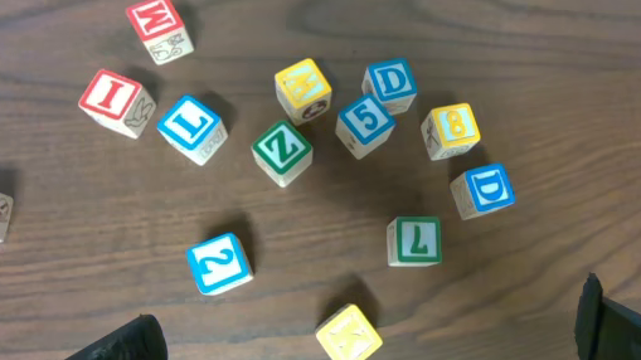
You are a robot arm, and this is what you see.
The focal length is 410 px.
Input: If this photo were flipped left-to-right, on which side would the blue-edged cube located at (217, 257) appear, left or right?
Output: Right
Input: If one person said the blue-edged cube located at (217, 257) is left of the yellow cube located at (348, 336) and another said the yellow cube located at (348, 336) is left of the blue-edged cube located at (217, 257), which claim would be wrong, the second claim or the first claim?
Output: The second claim
